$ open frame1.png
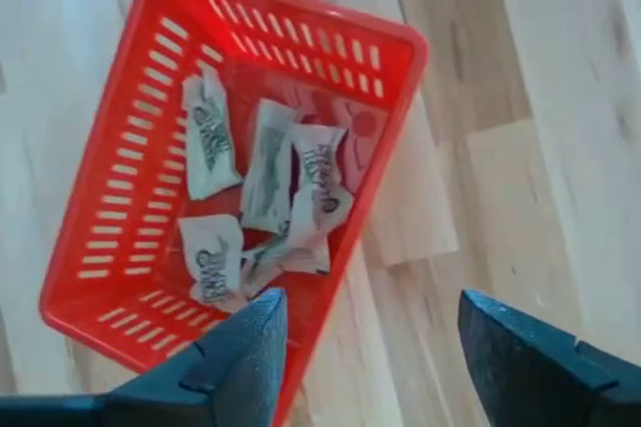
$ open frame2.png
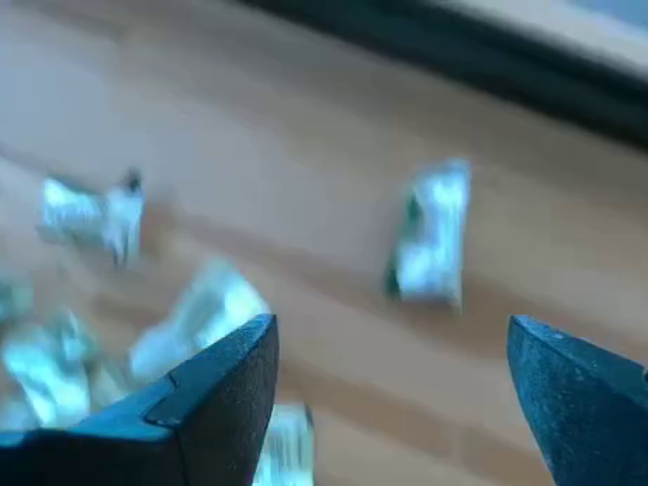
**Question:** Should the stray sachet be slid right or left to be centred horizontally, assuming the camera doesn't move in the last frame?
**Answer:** Left

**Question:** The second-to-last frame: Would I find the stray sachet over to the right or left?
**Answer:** Left

